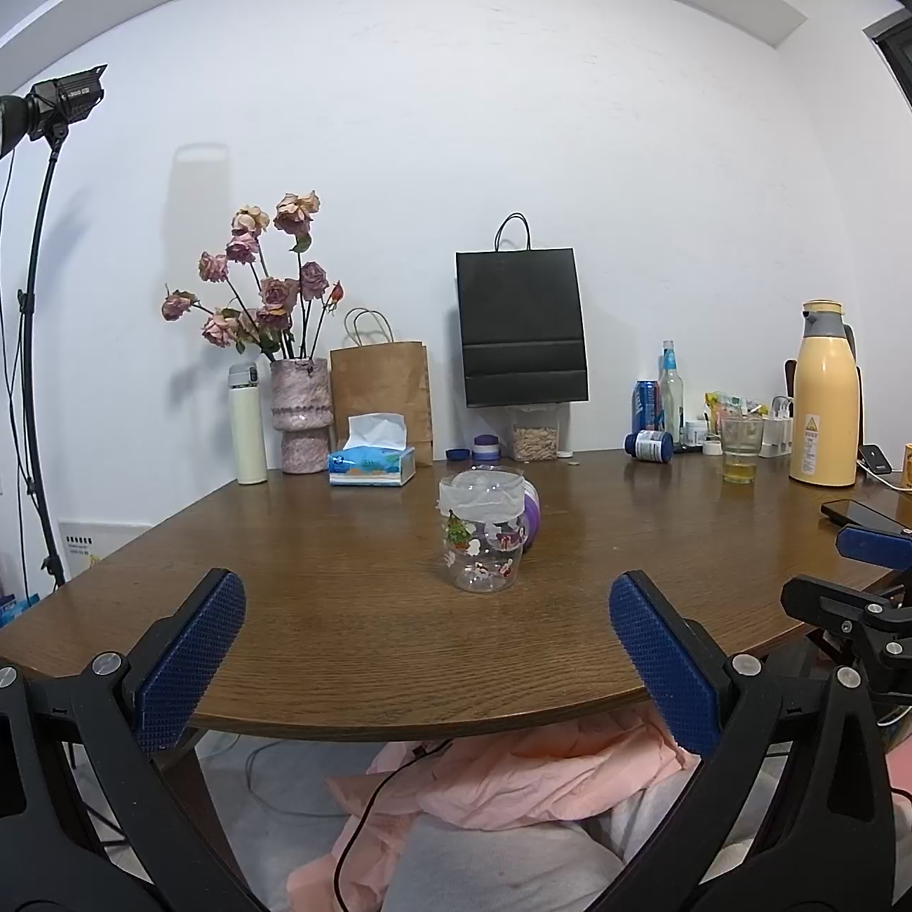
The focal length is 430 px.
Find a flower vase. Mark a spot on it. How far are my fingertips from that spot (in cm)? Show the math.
Where the fingertips would meet: at (424, 558), depth ≈ 13.1 cm
Flower vase: at (302, 381), depth ≈ 83.4 cm
Ahead = object depth − fingertip depth = 83.4 − 13.1 = 70.3 cm
Right of the fingertips ≈ -24.5 cm
Down from the fingertips ≈ -16.4 cm
Total distance = √(ahead² + right² + down²) = √(70.3² + (-24.5)² + (-16.4)²) = 76.2 cm
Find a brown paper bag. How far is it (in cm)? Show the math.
Position in the image: (387, 374)
Edge pixels: (333, 408), (429, 401)
Apparent size = √((429 − 333)² + (408 − 401)²) = 96 px
True size ≈ 20.6 cm
Depth = focal length × true size ÷ apparent size = 430 × 20.6 ÷ 96 = 92.3 cm
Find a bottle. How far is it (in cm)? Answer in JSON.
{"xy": [668, 381], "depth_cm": 93.0}
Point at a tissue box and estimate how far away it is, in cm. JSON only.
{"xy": [356, 464], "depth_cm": 72.8}
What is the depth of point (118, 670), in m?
0.059
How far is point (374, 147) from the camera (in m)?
0.873
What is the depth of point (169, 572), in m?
0.375
